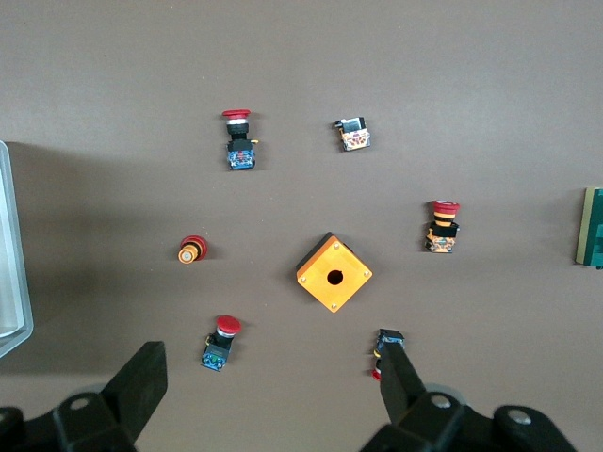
[request] Work out how far the spot at x=549, y=126 is from the camera's viewpoint.
[reply] Seen from the camera, the spot at x=549, y=126 lies at a depth of 536 mm.
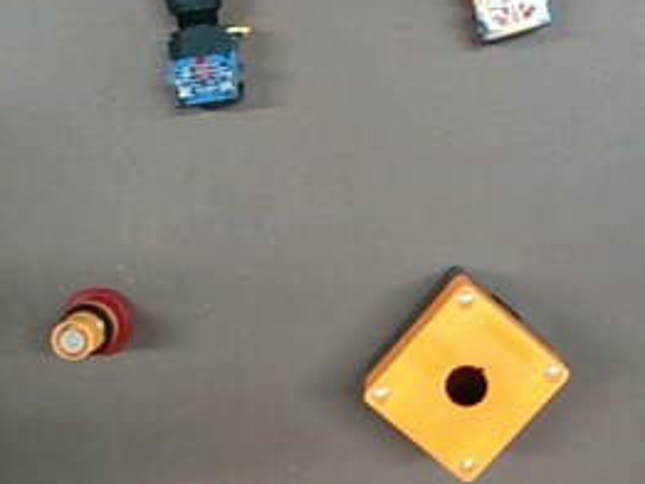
[request] Work out how far the spot at x=3, y=45 is from the camera's viewpoint.
[reply] Seen from the camera, the spot at x=3, y=45 lies at a depth of 528 mm.
